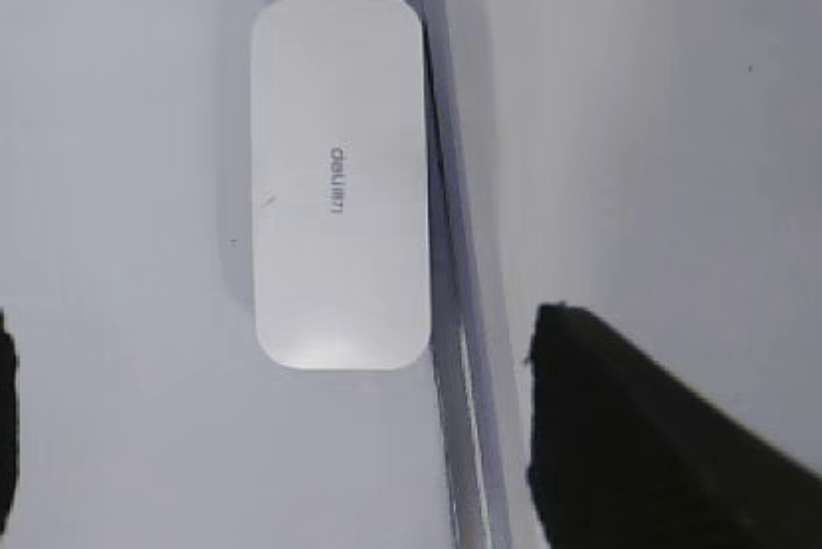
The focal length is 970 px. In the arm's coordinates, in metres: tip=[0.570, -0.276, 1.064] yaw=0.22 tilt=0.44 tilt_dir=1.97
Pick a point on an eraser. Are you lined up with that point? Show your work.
Eraser: at (337, 183)
Going straight down, the gripper lands at: (309, 242)
Error right in the picture ≈ 0.010 m
Error up in the picture ≈ 0.021 m
Picture right, in the arm's axes = (cos(yaw), sin(yaw)) = (cos(0.22), sin(0.22)) = (0.976, 0.218)
Picture up, in the arm's axes = (-sin(yaw), cos(yaw)) = (-0.218, 0.976)
Move = error right × picture right + error up × picture up = 0.010 × (0.976, 0.218) + 0.021 × (-0.218, 0.976) = (0.005, 0.023) m
Goal = tip + move = (0.570, -0.276) + (0.005, 0.023) = (0.575, -0.253) m
Distance to move = √(0.005² + 0.023²) = 0.024 m
Lined up (within 0.02 m)? 0.024 ≥ 0.02, so no
